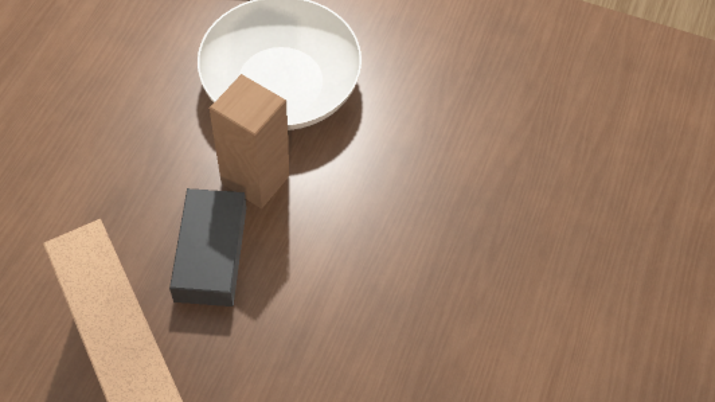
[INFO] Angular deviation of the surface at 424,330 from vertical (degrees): 90
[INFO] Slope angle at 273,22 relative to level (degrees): 39
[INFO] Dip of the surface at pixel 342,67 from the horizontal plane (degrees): 35
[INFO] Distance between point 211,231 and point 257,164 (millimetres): 52
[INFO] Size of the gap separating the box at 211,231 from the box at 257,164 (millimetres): 5
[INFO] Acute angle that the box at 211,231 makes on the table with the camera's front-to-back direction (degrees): 1
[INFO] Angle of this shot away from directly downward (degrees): 30
